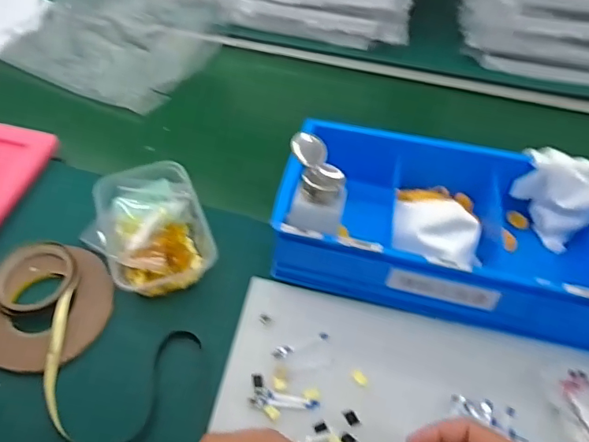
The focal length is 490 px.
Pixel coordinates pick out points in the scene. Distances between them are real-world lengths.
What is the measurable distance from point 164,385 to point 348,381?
0.179 metres

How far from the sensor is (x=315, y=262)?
0.531 meters

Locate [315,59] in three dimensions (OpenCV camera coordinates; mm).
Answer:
(35, -303, 922)

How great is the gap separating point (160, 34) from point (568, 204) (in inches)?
26.26

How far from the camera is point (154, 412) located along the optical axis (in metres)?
0.451

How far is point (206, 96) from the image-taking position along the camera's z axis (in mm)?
902

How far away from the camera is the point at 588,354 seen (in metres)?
0.502

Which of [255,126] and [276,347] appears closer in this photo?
[276,347]

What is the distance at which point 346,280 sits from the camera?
0.531 m

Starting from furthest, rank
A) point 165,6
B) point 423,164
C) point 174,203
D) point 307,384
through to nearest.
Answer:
point 165,6 > point 423,164 > point 174,203 > point 307,384

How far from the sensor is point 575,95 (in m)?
0.840

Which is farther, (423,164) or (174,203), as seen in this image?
(423,164)

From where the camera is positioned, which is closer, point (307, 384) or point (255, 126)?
point (307, 384)

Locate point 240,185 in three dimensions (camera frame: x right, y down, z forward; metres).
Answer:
(-0.114, -0.073, 0.995)

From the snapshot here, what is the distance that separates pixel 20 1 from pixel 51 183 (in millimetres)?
673

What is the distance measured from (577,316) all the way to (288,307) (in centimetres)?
26.9

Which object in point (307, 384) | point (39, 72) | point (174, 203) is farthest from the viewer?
point (39, 72)

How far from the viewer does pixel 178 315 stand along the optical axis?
1.681 ft

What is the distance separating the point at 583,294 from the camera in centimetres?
46.5

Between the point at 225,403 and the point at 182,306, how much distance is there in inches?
4.54

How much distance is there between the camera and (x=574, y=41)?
0.797 meters

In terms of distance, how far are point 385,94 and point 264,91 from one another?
8.95 inches

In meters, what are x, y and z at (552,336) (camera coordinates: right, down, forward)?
(0.241, 0.111, 0.508)
